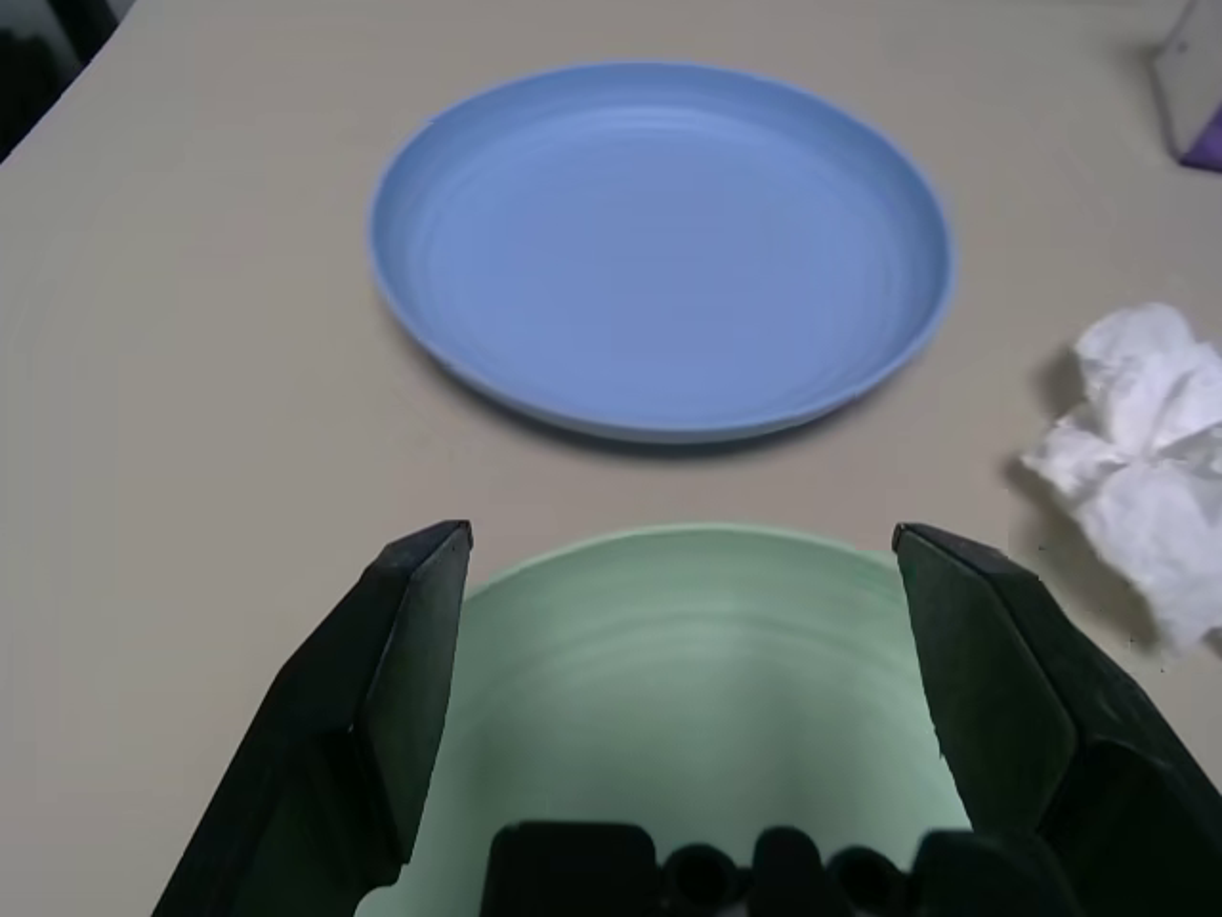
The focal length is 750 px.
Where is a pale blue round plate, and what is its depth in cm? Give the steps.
Pixel: (646, 253)
Edge pixels: (373, 253), (951, 253)
Span in pixels = 951 - 373 = 578 px
Real span ≈ 18.4 cm
Distance from the camera = focal length · real span / span in pixels = 750 · 18.4 / 578 = 23.9 cm
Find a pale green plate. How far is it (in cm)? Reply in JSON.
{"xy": [694, 682], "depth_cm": 17.9}
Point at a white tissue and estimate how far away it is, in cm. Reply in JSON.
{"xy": [1131, 459], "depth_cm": 19.2}
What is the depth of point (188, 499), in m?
0.20
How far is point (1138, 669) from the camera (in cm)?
18.5
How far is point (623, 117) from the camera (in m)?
0.30
